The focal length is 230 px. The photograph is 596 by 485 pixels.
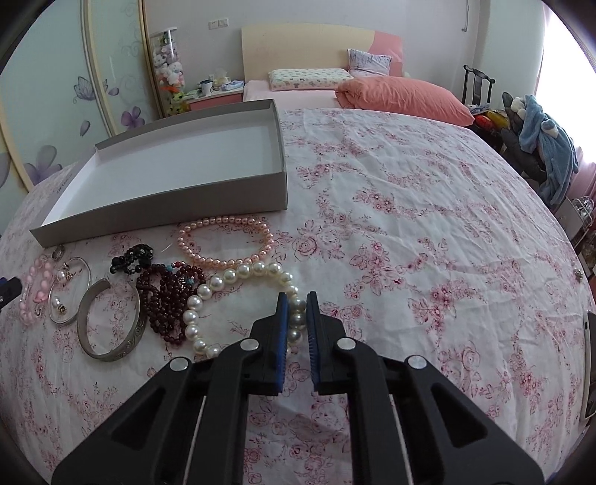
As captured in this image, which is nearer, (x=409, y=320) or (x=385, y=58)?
(x=409, y=320)

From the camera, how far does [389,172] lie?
0.216 m

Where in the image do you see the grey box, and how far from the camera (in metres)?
(178, 203), 0.154 metres

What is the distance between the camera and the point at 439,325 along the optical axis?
0.379ft

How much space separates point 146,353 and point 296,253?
11.8 centimetres

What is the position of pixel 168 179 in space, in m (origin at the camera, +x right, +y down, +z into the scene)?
(-0.138, -0.067, 0.213)

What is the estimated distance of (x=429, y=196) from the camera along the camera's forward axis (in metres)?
0.194

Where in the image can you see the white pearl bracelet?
(231,298)

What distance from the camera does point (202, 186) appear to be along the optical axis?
0.479 ft

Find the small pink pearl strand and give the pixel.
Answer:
(226,242)

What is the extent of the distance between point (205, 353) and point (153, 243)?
0.102m

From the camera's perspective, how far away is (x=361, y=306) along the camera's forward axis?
0.418ft

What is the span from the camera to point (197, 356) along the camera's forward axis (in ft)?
0.353

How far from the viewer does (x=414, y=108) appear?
0.866 metres

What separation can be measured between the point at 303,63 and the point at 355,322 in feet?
7.140

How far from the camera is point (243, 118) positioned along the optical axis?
290mm

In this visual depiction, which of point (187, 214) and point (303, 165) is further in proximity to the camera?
point (303, 165)

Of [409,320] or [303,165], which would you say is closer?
[409,320]

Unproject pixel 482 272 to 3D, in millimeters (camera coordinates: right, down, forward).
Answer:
(146, 24, 137)

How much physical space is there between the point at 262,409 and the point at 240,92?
1.947 m
